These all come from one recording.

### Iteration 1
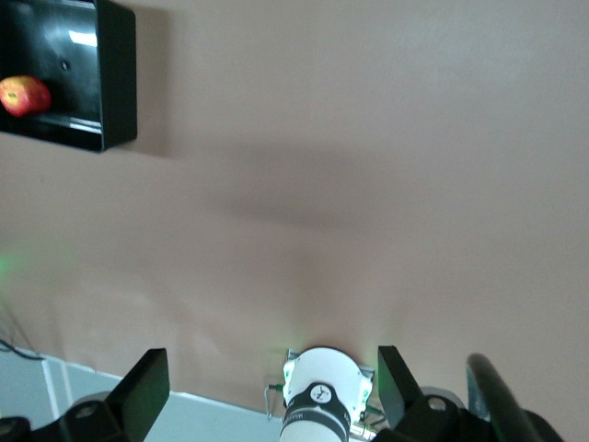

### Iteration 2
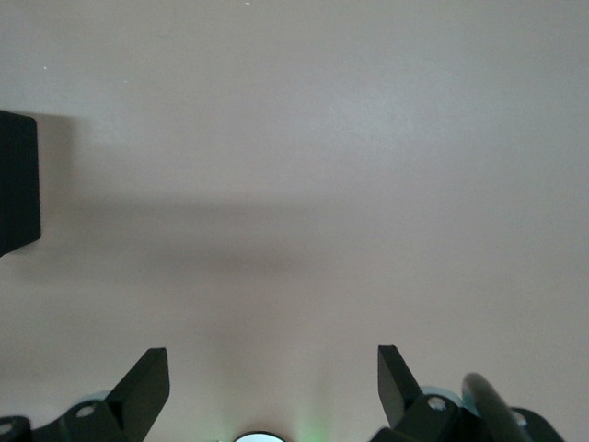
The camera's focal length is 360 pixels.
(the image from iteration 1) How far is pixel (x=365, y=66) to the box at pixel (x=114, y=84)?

approx 40.4 cm

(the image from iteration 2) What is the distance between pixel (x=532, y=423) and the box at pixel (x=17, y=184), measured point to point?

It's about 72.3 cm.

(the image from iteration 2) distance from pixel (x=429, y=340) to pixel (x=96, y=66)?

They're about 75.8 cm apart.

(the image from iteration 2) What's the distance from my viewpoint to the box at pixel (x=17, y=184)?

58.0 cm, roughly.

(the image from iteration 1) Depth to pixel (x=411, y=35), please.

The depth is 51.4 cm.

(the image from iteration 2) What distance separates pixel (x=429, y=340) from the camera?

Looks like 65.4 cm.

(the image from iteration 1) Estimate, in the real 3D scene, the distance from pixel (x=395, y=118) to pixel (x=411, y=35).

I get 11.8 cm.

